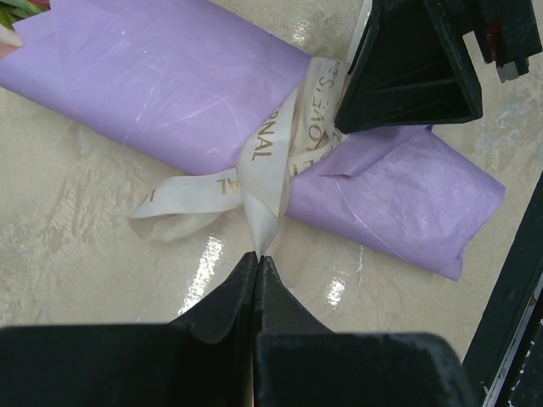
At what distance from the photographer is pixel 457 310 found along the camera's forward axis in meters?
0.26

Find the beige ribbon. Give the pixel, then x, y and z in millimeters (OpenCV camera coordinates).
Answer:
[265,157], at (-6, -25, 167)

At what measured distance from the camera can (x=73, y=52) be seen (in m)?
0.19

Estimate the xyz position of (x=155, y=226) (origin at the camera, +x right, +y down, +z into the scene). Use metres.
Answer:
(-0.082, 0.014, 0.224)

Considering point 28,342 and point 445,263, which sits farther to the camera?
point 445,263

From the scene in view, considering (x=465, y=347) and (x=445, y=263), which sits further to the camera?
(x=465, y=347)

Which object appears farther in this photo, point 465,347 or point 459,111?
point 465,347

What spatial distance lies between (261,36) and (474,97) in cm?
13.2

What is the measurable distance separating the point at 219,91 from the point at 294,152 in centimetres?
5.9

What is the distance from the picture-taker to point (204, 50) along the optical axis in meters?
0.20

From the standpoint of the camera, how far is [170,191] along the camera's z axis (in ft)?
0.68

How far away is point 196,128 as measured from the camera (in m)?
0.20

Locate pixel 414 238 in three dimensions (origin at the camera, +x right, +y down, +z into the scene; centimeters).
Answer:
(8.9, 2.1, 21.3)

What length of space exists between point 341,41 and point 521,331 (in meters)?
0.27

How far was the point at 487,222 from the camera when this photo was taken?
0.26 meters

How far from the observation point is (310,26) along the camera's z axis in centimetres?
25.3

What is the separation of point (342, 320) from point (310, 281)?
40 millimetres

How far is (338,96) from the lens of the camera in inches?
7.96
